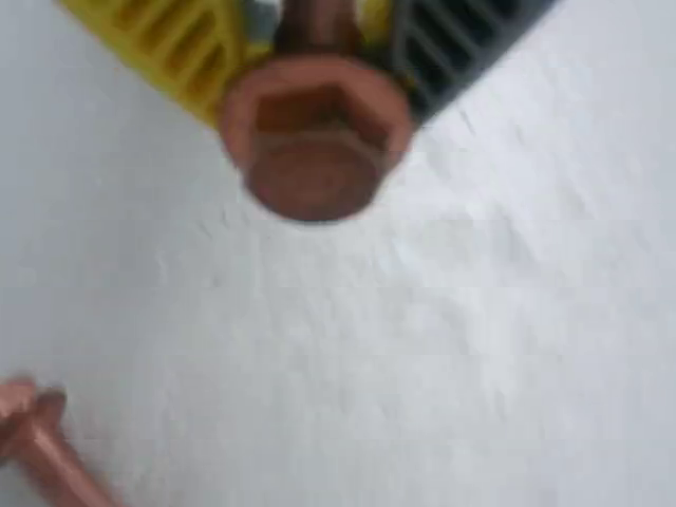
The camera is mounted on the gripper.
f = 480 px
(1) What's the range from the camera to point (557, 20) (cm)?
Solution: About 19.5 centimetres.
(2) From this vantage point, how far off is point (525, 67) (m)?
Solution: Roughly 0.202 metres from the viewpoint.
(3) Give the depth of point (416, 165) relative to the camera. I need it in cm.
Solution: 21.6 centimetres.
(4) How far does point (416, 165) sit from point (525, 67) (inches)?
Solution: It's about 2.3 inches.
